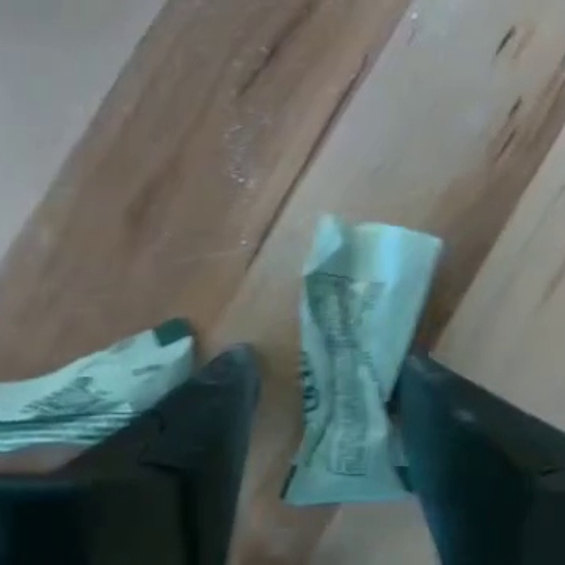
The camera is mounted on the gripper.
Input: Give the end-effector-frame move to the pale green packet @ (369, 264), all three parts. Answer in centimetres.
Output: Travel 0.5 centimetres right, 3.0 centimetres up and 1.4 centimetres back.
